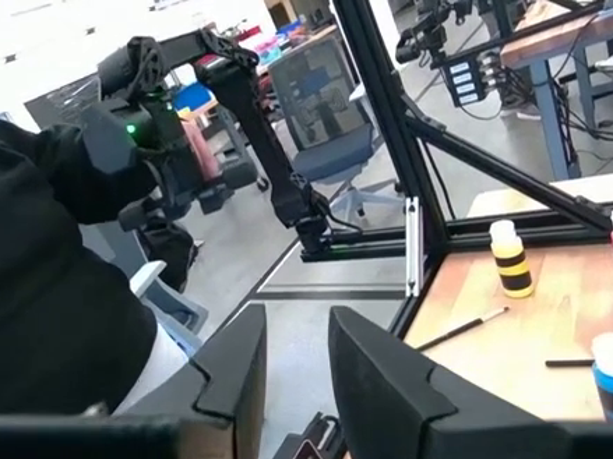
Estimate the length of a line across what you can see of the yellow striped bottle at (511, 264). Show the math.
True size ≈ 10.3 cm
Endpoints: (499, 220), (521, 297)
Size in pixels = √((521 - 499)² + (297 - 220)²) = 80 px
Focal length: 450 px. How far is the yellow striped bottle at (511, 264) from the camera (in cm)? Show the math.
Distance = focal length × true size / size in pixels = 450 × 10.3 / 80 = 57.9 cm
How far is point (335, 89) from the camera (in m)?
2.89
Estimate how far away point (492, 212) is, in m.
0.76
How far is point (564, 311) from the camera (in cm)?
51.6
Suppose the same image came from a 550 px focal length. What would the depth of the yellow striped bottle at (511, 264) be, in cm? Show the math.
Distance = focal length × true size / size in pixels = 550 × 10.3 / 80 = 70.8 cm
